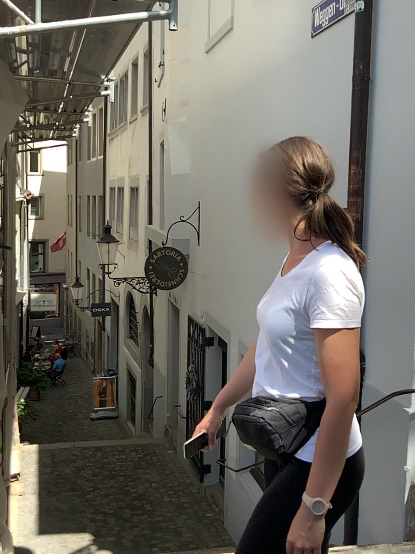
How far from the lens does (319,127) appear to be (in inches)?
172

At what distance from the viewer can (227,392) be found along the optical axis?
6.41ft

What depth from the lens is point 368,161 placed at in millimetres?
3766

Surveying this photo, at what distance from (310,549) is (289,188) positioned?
82 cm

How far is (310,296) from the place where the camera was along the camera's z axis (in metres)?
1.47

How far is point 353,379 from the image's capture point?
1.43m

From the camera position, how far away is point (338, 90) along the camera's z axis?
423 centimetres

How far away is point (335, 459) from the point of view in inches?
58.2

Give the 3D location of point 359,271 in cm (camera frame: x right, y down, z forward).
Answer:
(34, -1, 144)

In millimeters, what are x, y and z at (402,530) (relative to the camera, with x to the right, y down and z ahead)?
(1046, 1354, 3528)

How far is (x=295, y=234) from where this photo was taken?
1.60 metres

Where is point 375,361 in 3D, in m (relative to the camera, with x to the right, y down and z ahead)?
(0.98, 0.49, 3.82)

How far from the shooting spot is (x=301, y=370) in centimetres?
152
